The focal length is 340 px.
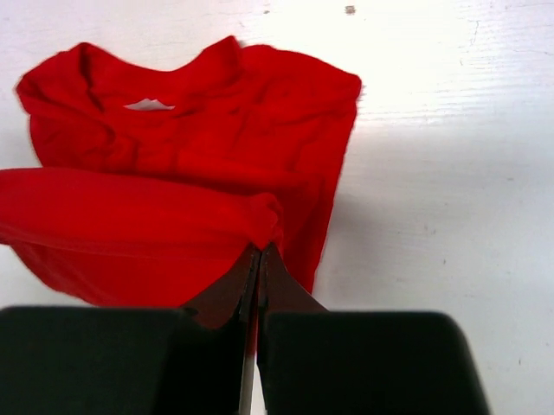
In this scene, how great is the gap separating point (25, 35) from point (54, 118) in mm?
73

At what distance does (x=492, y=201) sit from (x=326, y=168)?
0.110m

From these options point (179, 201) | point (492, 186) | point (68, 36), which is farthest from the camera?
point (68, 36)

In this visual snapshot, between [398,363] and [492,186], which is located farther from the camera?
[492,186]

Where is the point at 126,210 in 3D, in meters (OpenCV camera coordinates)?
(-0.081, -0.001, 0.181)

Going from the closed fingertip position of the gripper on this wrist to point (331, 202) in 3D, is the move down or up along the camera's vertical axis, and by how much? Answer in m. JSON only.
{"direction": "up", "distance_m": 0.024}

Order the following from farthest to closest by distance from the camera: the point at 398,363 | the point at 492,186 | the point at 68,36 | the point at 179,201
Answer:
the point at 68,36, the point at 492,186, the point at 179,201, the point at 398,363

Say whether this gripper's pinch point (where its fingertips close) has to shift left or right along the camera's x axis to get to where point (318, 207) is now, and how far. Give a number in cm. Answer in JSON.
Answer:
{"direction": "right", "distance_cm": 3.7}

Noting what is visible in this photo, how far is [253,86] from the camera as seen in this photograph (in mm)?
237

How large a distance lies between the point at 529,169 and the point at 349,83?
125 millimetres

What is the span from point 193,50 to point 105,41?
7.7 cm

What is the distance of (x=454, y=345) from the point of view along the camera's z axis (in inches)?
1.26

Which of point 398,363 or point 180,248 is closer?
point 398,363

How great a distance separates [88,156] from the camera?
28.6 cm

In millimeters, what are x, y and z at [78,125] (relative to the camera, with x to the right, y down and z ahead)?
(-167, -73, 282)

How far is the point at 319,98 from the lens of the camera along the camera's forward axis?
0.228 metres

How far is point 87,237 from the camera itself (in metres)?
0.188

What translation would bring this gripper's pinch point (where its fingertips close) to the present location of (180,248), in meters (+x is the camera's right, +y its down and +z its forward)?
(-0.045, 0.003, 0.032)

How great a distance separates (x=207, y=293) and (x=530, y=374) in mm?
271

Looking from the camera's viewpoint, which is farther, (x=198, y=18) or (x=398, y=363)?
(x=198, y=18)

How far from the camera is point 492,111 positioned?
20.7 centimetres

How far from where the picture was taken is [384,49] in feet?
0.702

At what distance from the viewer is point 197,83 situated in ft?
0.806

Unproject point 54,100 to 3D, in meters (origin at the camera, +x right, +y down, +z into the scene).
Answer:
(-0.189, -0.095, 0.284)

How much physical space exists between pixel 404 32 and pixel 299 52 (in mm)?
67

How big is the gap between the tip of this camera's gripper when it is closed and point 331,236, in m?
0.117

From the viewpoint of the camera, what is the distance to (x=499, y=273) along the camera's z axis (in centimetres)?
23.0
